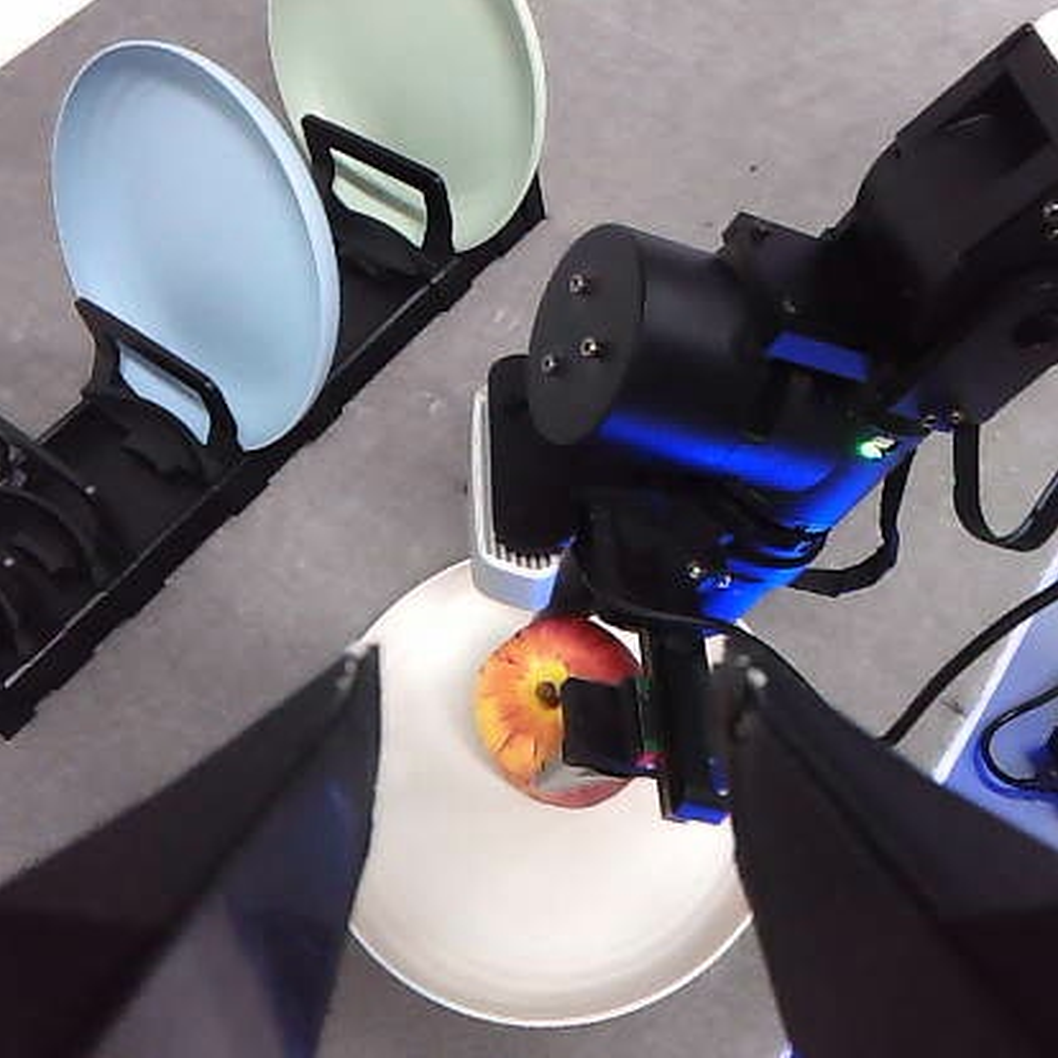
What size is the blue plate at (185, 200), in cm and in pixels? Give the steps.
Real size ≈ 18.1 cm
Opposite edges: (63, 102), (334, 347)
Size in the image = √((334 − 63)² + (347 − 102)²) = 365 px
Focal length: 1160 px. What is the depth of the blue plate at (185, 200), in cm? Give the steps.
Distance = focal length × real size ÷ size in the image = 1160 × 18.1 ÷ 365 = 57.5 cm
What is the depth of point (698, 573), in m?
0.334
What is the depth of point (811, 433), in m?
0.303
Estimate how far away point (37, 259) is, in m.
0.725
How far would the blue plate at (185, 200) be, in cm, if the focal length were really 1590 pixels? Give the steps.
Distance = focal length × real size ÷ size in the image = 1590 × 18.1 ÷ 365 = 78.8 cm
